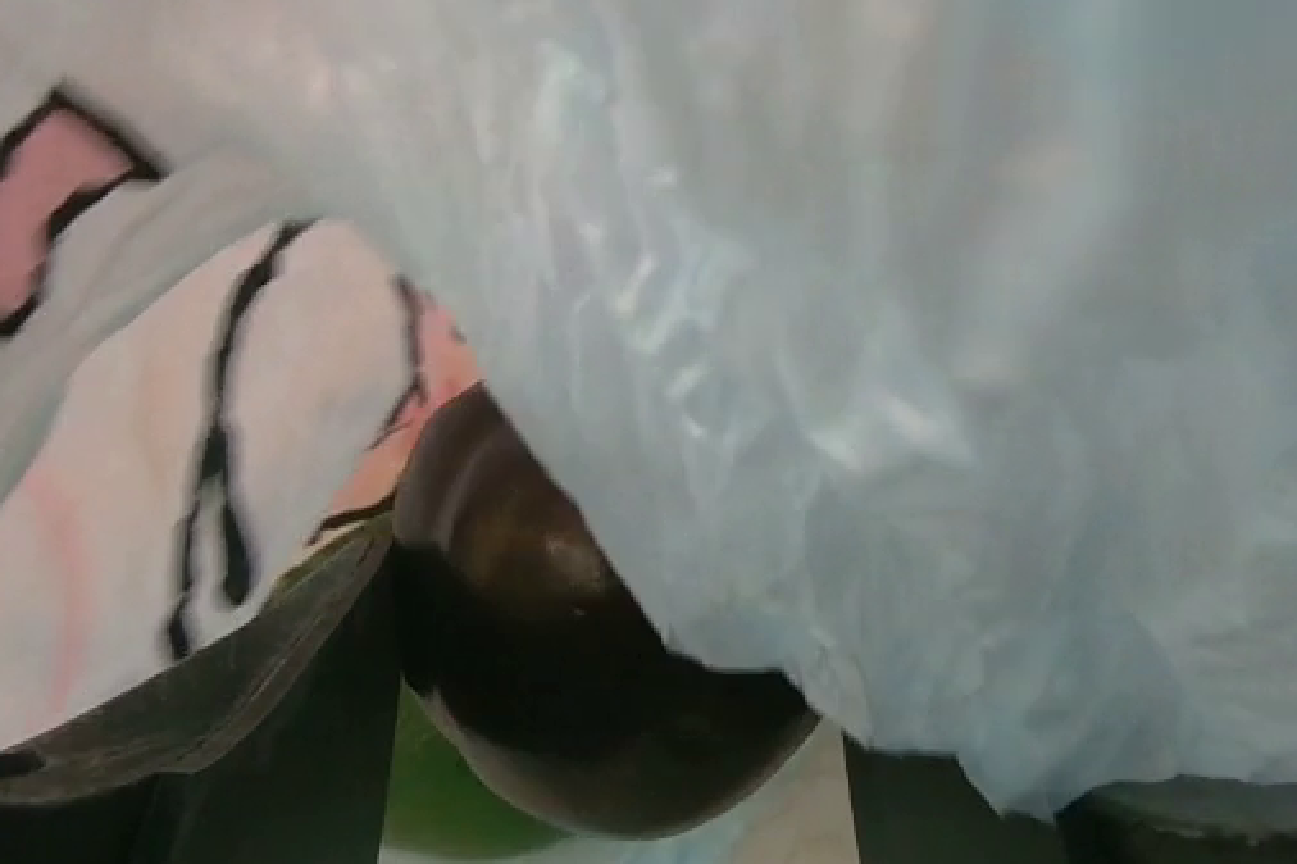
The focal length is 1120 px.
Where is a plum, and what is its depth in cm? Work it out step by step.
Location: (547, 598)
Edge pixels: (396, 502), (721, 814)
Size in the image = sqrt((721 - 396)^2 + (814 - 502)^2) = 451 px
True size ≈ 5.3 cm
Distance from the camera = focal length * true size / size in the image = 1120 * 5.3 / 451 = 13.2 cm
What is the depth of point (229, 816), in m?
0.077
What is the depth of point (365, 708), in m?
0.113
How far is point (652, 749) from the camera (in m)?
0.124
